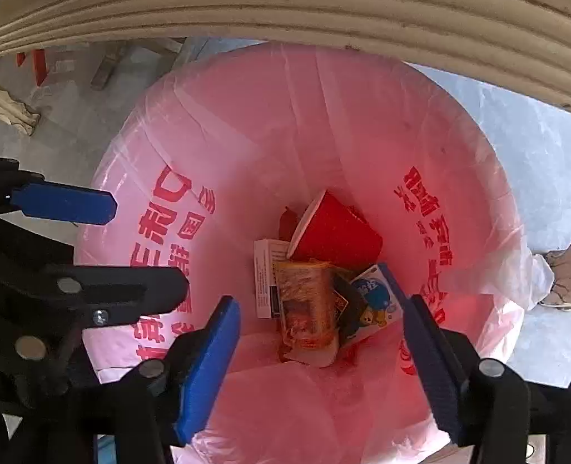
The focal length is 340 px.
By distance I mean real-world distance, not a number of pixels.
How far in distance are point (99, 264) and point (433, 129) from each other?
0.22 meters

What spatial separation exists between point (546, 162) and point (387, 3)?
1.472 feet

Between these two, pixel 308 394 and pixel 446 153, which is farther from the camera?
pixel 308 394

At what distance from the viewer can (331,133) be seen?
0.817 ft

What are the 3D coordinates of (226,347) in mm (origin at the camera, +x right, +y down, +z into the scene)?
(-19, 37, 104)

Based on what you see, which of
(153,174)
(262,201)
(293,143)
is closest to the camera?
(153,174)

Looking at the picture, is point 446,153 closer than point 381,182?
Yes

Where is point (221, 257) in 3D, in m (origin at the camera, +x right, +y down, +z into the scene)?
(-0.063, 0.025, 0.333)

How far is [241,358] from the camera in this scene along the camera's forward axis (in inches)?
11.16

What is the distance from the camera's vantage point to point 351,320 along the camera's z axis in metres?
0.34

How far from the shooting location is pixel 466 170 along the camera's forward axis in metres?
0.15

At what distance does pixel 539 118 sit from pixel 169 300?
1.681 feet

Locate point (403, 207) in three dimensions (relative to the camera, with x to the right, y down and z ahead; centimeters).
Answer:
(10.0, -2.1, 27.8)

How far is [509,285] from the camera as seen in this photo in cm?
12.2

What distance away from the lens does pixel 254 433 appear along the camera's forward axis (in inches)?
7.20

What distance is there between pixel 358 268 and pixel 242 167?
0.528ft

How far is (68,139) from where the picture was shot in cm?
63.9

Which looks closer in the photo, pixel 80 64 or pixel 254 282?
pixel 254 282

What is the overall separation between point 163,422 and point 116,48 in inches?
32.32

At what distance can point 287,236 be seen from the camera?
0.41 meters

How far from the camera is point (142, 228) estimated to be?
243 mm

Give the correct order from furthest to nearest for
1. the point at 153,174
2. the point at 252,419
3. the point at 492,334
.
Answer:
the point at 153,174 → the point at 252,419 → the point at 492,334

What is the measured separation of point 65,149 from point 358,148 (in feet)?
2.23
